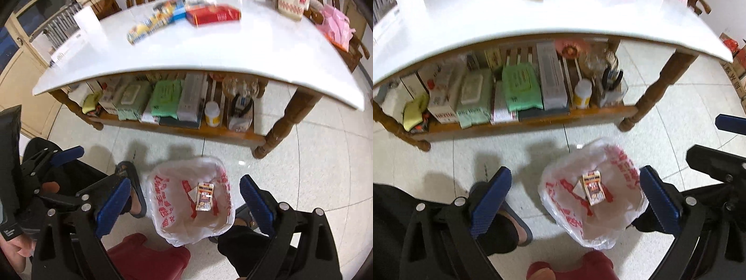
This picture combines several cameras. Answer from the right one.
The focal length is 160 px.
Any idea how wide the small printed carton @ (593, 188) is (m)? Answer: Just about 0.061 metres.
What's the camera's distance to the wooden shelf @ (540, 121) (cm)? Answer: Looks like 46.3 centimetres.
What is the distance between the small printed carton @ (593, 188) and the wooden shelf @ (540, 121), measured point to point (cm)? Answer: About 28.6 centimetres.
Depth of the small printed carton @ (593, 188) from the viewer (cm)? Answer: Roughly 51.8 centimetres from the viewpoint.
